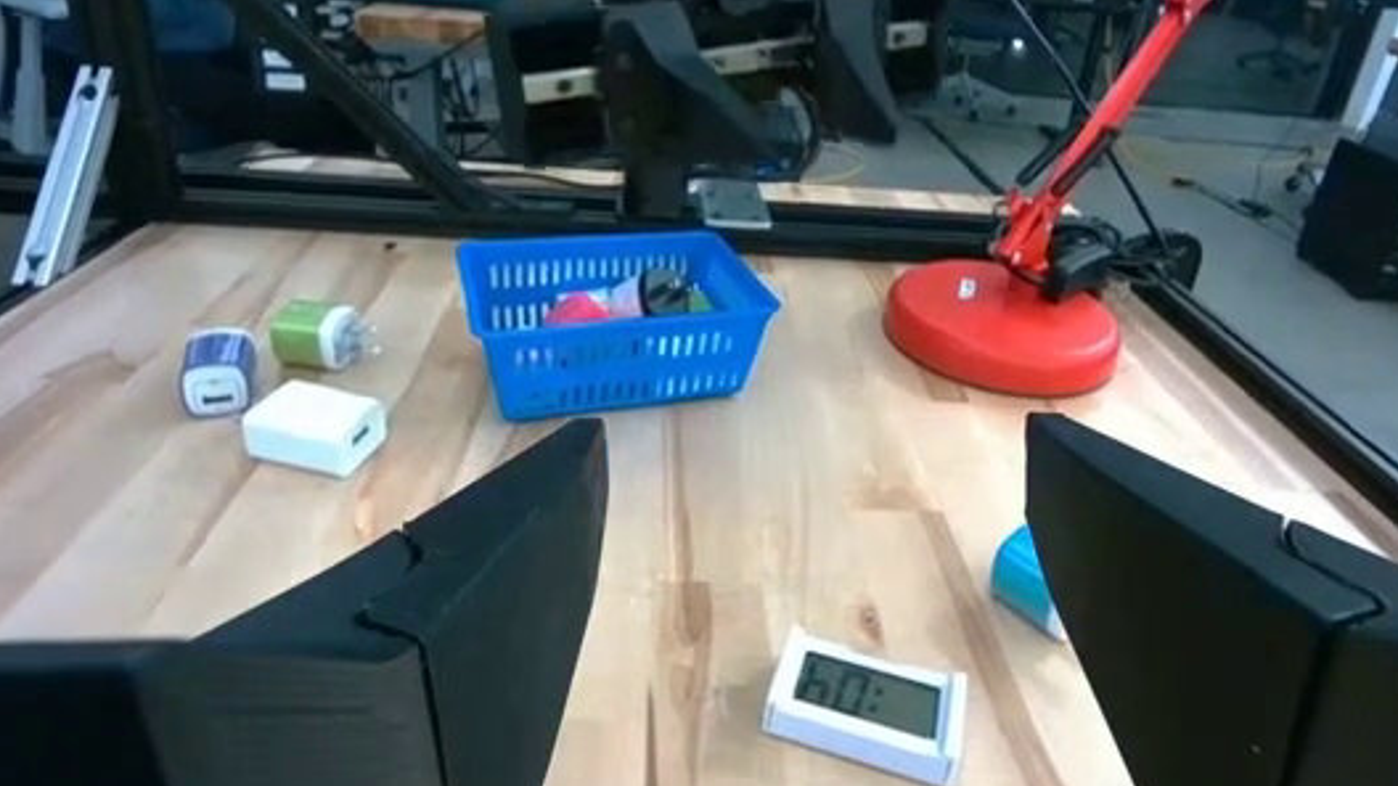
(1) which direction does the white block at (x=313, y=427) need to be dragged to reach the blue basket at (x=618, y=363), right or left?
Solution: right
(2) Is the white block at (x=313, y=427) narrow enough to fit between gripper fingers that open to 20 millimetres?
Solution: no
